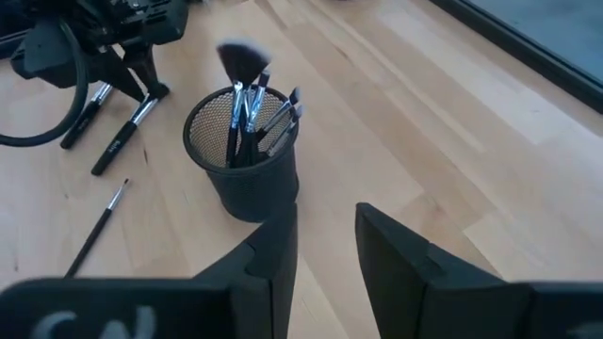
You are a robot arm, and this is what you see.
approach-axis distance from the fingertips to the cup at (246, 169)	11.1 cm.
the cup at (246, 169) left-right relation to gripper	Left.
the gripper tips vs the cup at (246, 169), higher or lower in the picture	Lower.
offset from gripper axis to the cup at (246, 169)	Left by 5.1 cm, then down by 2.1 cm.
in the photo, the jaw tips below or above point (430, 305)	Above.
